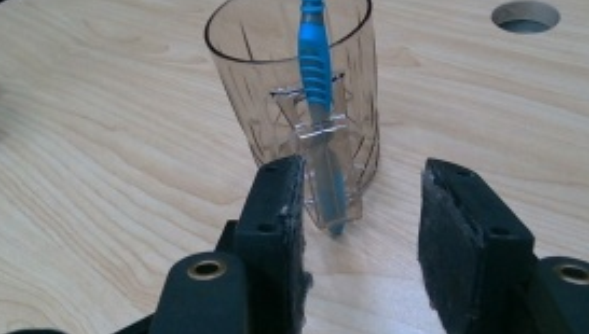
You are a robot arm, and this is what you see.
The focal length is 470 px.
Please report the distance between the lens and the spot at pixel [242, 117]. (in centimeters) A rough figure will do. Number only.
23
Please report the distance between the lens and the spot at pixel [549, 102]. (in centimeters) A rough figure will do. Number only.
28
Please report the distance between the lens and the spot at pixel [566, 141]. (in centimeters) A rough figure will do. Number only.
26
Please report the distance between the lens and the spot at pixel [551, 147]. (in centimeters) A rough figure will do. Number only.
26
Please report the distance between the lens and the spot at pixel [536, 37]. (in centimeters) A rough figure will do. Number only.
33
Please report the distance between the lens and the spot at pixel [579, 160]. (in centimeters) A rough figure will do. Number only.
25
